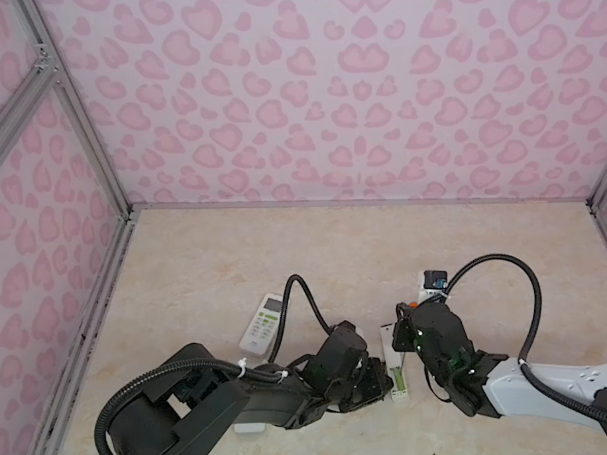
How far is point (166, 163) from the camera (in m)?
1.161
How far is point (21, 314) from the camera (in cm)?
89.0
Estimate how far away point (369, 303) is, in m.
1.052
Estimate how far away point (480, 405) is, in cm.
67.7
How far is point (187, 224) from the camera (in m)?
1.198
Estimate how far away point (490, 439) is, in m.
0.868
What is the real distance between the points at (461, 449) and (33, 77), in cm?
100.2
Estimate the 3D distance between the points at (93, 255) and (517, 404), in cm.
95.3
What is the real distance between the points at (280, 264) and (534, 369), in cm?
63.8
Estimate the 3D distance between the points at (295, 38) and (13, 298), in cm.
69.3
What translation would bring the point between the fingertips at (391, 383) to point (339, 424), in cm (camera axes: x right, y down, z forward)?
-9.5, 6.6, -2.6
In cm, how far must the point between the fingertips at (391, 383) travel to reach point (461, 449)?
16.1
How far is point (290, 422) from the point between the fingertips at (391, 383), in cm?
29.2
